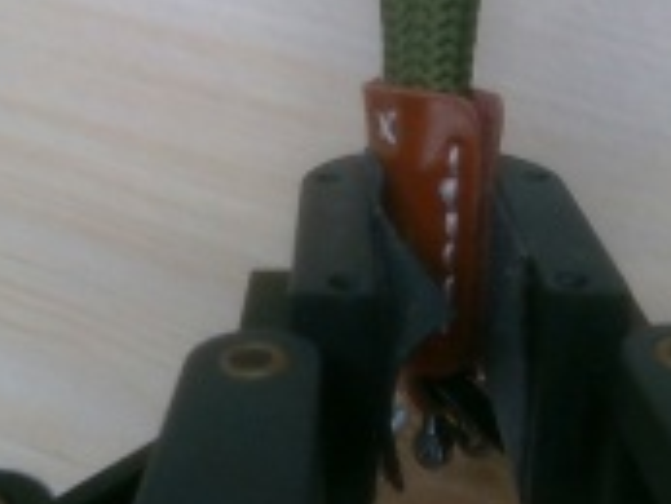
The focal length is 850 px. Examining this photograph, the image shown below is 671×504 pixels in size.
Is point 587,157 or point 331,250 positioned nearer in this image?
point 331,250

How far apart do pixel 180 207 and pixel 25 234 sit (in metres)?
0.032

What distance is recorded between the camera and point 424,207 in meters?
0.089

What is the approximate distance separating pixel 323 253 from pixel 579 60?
0.275 ft

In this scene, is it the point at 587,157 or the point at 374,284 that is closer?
the point at 374,284

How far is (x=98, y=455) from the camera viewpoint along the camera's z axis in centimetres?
16.7

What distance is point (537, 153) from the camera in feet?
0.478

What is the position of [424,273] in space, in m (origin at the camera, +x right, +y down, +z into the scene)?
(0.009, 0.002, 0.089)

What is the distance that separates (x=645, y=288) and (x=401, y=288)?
0.244 feet

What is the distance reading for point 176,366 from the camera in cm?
16.2

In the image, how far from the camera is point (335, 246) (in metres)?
0.080

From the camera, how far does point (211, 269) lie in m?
0.158

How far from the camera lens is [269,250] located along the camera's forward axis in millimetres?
156

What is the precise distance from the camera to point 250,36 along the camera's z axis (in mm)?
152

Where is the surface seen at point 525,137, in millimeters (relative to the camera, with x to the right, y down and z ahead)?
(33, -20, 146)

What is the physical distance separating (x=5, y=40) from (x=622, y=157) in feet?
0.383

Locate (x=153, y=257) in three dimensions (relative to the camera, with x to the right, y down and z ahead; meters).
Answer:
(-0.034, 0.001, 0.160)

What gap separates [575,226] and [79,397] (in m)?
0.113

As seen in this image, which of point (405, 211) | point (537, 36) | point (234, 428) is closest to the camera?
point (234, 428)

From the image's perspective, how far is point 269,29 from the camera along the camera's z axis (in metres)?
0.151

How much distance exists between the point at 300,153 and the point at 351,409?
0.084 metres

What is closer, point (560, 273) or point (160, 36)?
point (560, 273)

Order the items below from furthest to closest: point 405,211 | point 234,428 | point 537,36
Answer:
point 537,36
point 405,211
point 234,428
